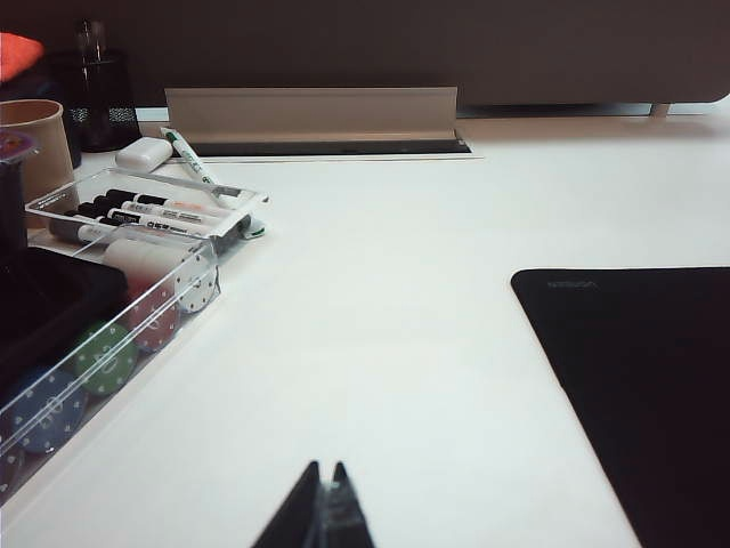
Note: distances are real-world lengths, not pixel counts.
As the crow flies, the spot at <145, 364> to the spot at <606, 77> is 68 cm.
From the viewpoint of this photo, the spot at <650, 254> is 43 cm away.
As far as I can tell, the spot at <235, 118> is 65 cm from the camera.
